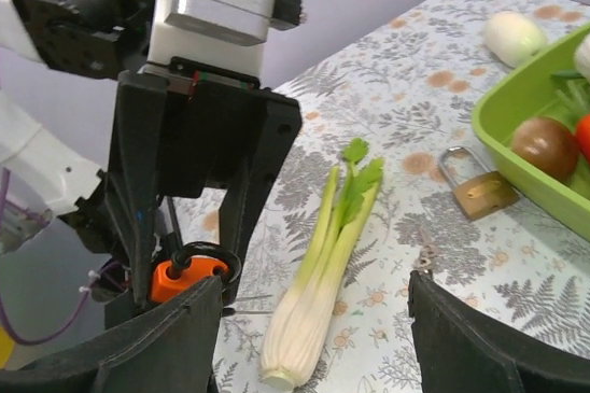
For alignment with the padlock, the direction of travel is right.
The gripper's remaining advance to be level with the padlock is 0.244m.
